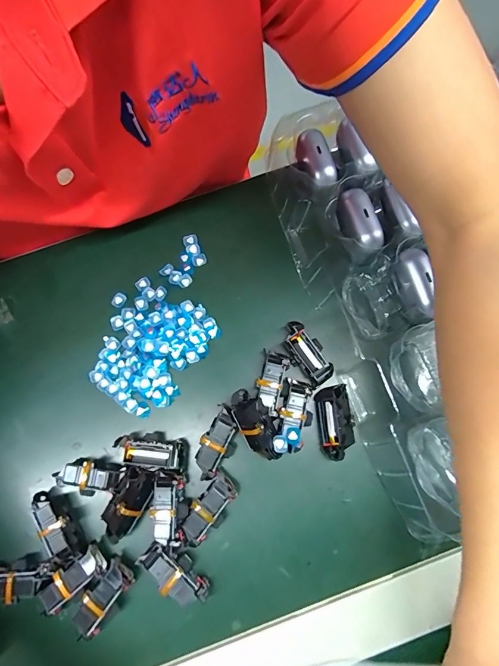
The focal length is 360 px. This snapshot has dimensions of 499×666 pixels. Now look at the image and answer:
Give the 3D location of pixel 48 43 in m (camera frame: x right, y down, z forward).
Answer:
(-0.085, -0.122, 0.152)

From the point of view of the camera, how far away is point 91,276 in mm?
331

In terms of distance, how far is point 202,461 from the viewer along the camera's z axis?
0.270 m

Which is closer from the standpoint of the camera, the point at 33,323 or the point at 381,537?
the point at 381,537

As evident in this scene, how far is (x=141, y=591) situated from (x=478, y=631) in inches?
8.62

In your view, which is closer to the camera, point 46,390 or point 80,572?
point 80,572

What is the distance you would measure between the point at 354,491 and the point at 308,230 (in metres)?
0.229

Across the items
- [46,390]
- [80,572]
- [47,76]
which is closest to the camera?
[47,76]

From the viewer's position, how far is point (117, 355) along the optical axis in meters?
0.304

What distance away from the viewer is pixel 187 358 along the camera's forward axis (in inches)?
11.96

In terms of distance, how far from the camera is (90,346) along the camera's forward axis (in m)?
0.318

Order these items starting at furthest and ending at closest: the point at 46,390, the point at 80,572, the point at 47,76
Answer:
the point at 46,390 > the point at 80,572 > the point at 47,76

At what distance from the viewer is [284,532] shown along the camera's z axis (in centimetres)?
28.0

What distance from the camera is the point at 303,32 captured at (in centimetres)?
16.6

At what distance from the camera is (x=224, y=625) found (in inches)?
10.28

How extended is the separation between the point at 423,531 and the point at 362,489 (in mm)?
49

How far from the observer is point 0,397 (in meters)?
0.303

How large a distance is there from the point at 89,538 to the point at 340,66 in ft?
1.130

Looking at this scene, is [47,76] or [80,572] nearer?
[47,76]

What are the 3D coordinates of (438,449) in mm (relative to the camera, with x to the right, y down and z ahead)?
(146, 90, 280)

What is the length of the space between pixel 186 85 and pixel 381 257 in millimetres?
189

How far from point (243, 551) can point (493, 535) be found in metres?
0.170

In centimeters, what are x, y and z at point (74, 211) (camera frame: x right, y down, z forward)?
(-13.6, -9.4, 28.0)
